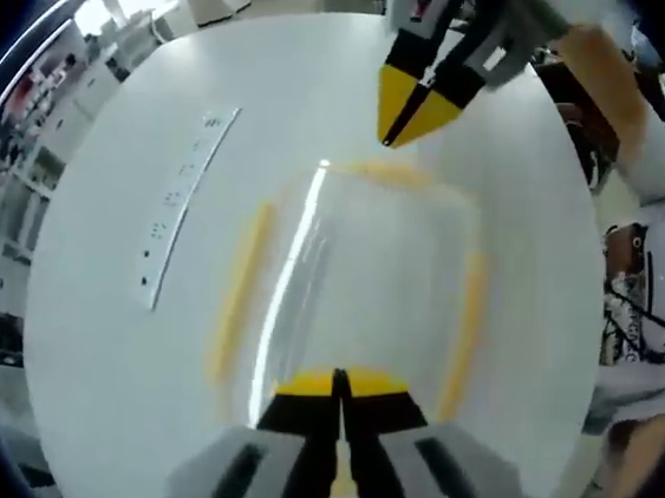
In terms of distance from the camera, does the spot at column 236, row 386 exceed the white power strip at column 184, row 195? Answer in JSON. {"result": false}
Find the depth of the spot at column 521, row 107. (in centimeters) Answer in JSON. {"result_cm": 28.3}
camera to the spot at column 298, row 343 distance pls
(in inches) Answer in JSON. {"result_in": 7.9}
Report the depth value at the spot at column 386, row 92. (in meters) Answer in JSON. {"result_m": 0.107}
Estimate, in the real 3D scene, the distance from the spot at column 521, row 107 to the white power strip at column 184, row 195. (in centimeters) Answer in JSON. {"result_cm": 53.3}
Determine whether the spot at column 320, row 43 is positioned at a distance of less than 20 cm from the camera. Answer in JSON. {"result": false}
